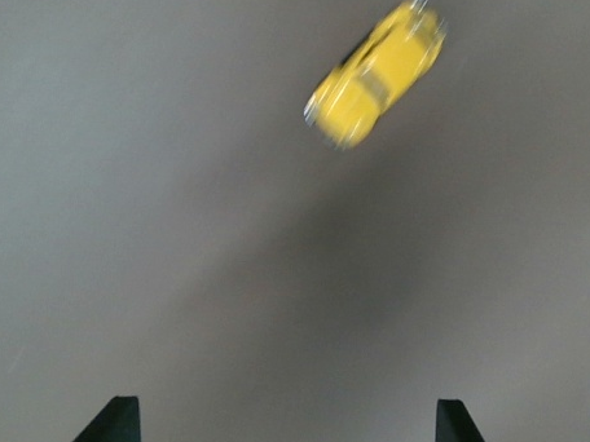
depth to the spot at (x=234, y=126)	35.9 cm
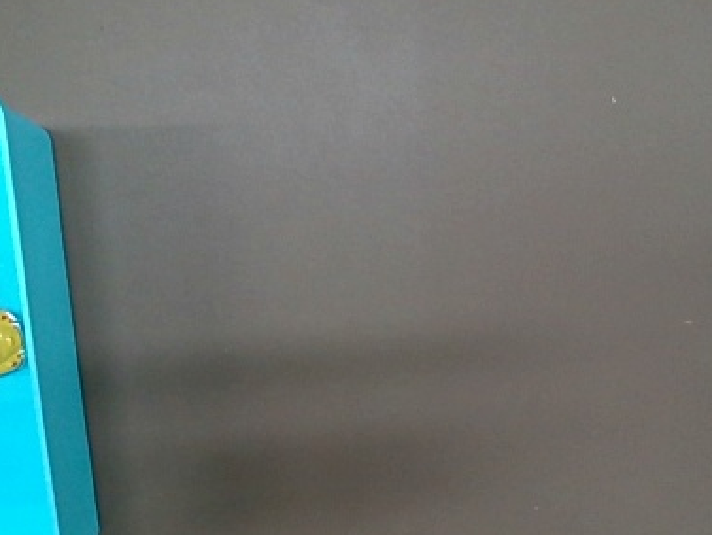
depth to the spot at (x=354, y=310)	53.2 cm
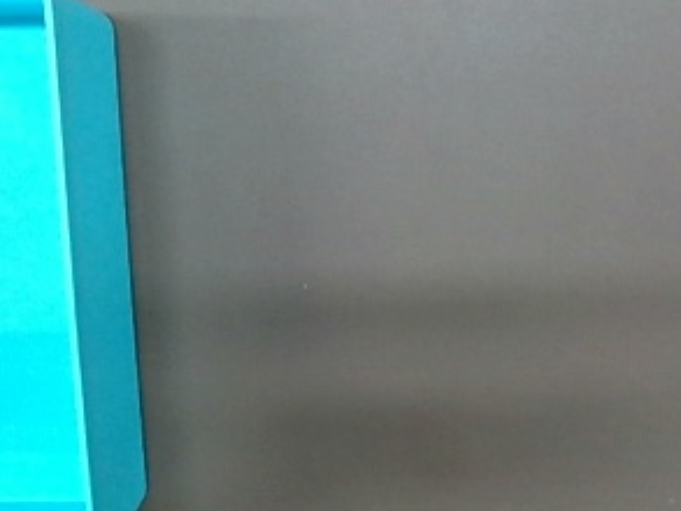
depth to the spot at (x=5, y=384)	59.5 cm
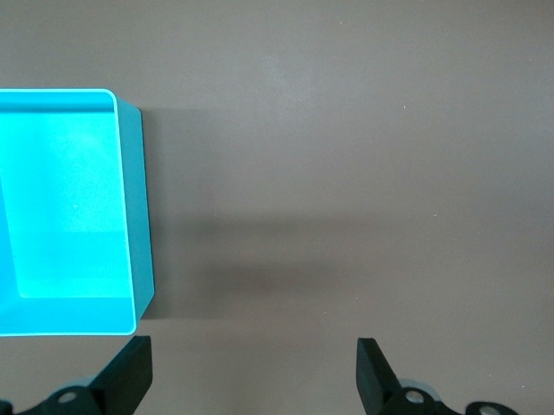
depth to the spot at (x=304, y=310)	57.5 cm
